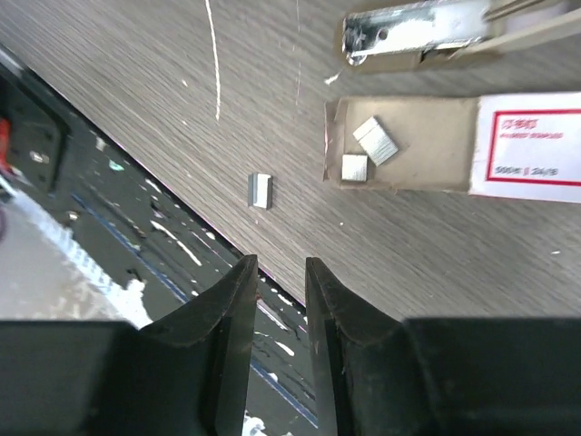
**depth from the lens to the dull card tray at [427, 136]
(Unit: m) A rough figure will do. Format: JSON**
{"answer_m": 0.16}

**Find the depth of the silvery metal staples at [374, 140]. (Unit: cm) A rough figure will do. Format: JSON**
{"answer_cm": 16}

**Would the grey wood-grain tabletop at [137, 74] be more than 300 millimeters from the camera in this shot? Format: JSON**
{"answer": false}

